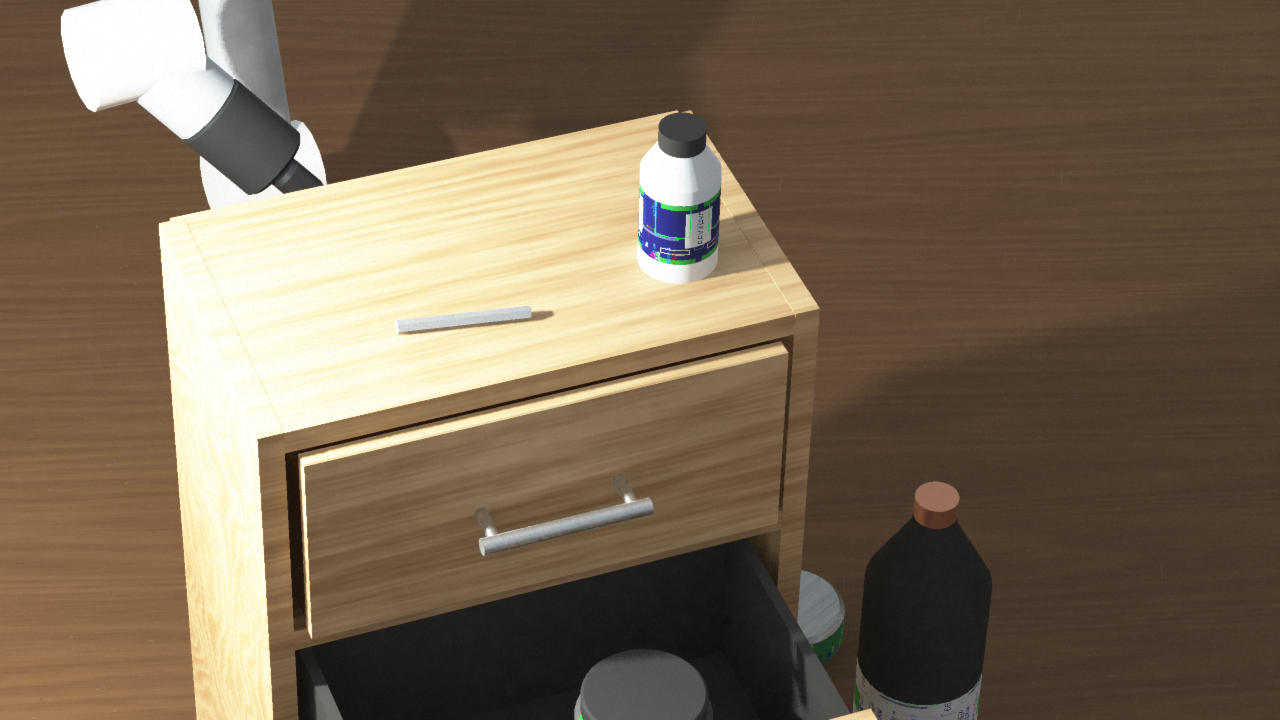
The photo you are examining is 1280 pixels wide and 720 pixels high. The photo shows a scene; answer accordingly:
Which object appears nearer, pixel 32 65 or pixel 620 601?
pixel 620 601

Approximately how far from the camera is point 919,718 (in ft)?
8.521

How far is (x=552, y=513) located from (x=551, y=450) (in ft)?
0.176

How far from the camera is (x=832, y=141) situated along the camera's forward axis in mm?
3332

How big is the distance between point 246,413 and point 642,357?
0.248 m

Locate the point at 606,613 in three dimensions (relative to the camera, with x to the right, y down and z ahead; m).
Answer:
(-0.023, 0.170, 2.510)

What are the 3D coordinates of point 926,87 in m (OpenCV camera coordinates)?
(0.260, -0.248, 3.397)

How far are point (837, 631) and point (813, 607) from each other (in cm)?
2.7

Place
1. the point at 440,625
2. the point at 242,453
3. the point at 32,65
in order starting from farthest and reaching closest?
the point at 32,65, the point at 440,625, the point at 242,453

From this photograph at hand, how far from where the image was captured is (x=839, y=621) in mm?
2823

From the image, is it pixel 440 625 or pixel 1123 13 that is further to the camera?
pixel 1123 13

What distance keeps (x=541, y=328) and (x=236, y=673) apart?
0.349 meters

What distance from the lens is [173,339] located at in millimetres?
2432

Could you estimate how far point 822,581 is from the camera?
2852 millimetres

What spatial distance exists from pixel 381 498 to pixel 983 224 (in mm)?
1081

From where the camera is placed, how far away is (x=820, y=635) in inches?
110.61

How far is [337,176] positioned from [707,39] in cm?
39.2

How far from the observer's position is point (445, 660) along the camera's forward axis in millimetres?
2481

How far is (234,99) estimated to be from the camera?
2.655 meters

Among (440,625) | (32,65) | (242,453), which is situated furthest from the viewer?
(32,65)

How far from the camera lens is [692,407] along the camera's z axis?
2.338 metres

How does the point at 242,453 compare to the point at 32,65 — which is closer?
the point at 242,453

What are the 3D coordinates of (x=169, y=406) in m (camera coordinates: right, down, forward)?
(-0.383, 0.038, 3.040)
